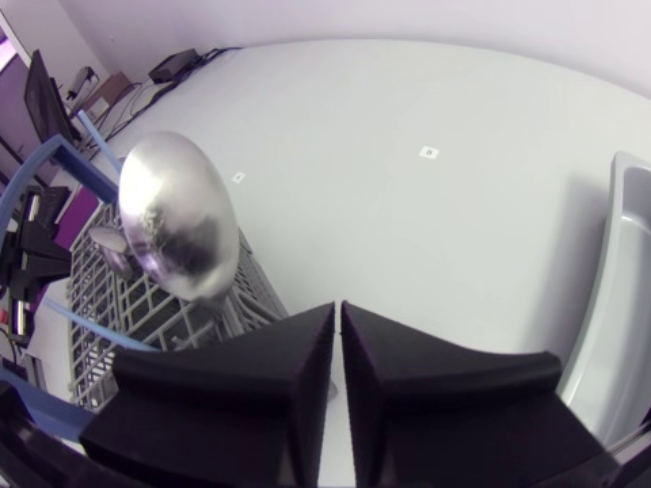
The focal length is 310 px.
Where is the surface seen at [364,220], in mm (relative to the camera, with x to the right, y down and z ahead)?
(35, -22, 278)

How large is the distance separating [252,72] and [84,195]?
53.5 cm

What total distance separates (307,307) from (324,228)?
0.078 meters

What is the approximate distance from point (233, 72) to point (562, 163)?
2.246ft

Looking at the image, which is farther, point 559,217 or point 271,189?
point 271,189

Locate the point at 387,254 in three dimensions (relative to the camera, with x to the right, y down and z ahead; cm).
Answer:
(5.1, 0.9, 25.3)

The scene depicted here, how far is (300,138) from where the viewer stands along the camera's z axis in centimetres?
37.7

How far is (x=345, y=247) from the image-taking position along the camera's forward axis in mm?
271

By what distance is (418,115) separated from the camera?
12.92 inches

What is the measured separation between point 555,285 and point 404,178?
171 mm

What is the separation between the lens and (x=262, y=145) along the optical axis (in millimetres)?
401

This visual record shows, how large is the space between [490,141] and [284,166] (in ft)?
0.774

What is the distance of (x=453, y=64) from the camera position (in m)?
0.364

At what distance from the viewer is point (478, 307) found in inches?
7.99

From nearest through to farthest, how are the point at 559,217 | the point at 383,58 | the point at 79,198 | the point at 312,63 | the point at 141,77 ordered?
the point at 559,217 → the point at 383,58 → the point at 312,63 → the point at 79,198 → the point at 141,77

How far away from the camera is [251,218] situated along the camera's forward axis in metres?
0.331

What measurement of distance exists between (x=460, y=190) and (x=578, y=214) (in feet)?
0.378

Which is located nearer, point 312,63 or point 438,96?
point 438,96

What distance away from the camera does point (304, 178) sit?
33.5 cm

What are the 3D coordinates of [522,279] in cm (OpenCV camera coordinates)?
(14.8, 2.9, 19.8)

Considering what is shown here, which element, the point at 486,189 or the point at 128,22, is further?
the point at 128,22

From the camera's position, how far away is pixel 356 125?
1.162 feet

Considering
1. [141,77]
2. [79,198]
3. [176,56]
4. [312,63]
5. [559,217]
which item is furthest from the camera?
[141,77]
